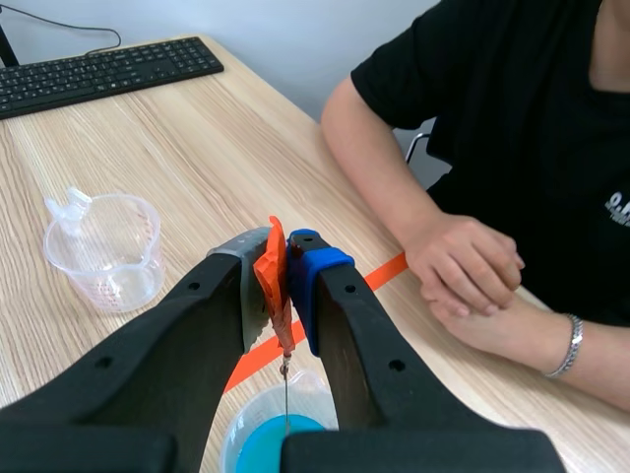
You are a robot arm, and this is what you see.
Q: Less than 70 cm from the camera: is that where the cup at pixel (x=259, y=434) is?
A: Yes
